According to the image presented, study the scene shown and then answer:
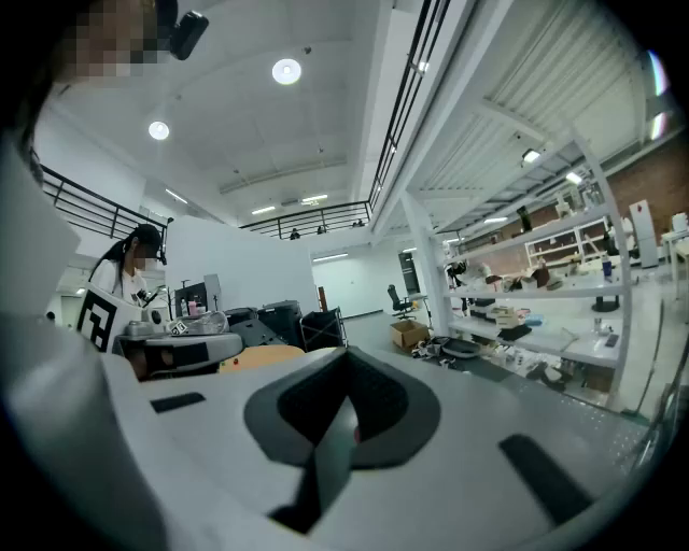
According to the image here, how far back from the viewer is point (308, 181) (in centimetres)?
671.3

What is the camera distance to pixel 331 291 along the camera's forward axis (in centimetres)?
590.5

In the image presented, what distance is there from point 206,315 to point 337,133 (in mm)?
6082

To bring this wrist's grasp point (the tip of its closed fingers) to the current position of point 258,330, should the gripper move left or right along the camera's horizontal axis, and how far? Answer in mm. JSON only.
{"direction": "left", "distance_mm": 951}

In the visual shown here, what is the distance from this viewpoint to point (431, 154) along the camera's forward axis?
5.040 feet

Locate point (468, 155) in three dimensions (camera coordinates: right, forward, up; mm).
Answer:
(1836, 1822, 1735)

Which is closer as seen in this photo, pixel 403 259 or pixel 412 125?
pixel 412 125

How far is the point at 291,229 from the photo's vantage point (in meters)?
4.935

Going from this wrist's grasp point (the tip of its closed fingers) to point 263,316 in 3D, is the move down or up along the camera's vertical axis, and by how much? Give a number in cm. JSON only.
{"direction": "down", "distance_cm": 61.5}

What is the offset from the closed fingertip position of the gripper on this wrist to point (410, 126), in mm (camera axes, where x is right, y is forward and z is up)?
(730, 1335, 1703)

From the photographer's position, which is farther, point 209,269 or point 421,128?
point 209,269

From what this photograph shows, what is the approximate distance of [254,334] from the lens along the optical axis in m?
1.470

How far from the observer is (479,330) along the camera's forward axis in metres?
1.409

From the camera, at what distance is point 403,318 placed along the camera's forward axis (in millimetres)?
4928

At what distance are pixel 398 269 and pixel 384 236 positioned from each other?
174.9 cm

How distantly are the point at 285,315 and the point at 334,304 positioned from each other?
12.436ft

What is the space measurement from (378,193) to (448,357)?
4.032m

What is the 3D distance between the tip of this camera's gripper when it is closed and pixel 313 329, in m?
2.131

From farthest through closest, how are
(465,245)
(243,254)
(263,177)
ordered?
1. (263,177)
2. (243,254)
3. (465,245)

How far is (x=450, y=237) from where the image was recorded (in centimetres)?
217.4

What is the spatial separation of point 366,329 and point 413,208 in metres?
2.964

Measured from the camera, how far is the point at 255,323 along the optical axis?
1.660m

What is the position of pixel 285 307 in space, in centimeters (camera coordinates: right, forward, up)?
(-85.8, 213.8, -52.2)

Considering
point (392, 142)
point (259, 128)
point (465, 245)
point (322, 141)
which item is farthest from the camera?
point (322, 141)

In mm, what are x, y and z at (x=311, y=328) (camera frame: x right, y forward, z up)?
(-479, 2052, -784)

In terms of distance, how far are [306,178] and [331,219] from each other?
122.98 inches

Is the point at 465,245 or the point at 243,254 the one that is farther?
the point at 243,254
